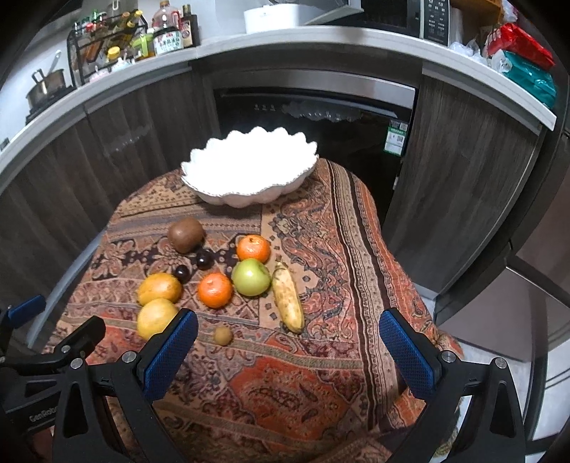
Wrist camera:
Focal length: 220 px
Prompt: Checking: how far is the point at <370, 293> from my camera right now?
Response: about 28.1 centimetres

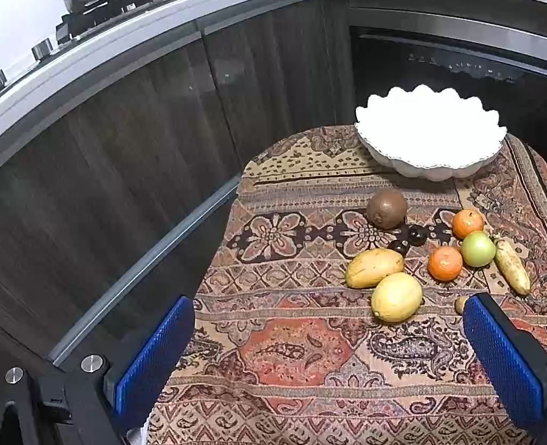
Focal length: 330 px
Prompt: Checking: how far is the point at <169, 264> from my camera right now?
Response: about 65.9 centimetres

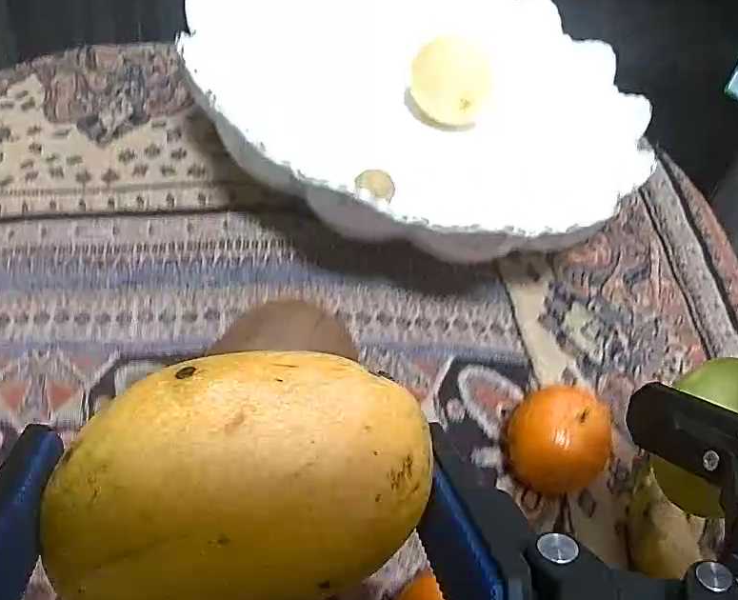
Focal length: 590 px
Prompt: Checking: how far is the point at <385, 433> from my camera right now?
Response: about 9.5 centimetres

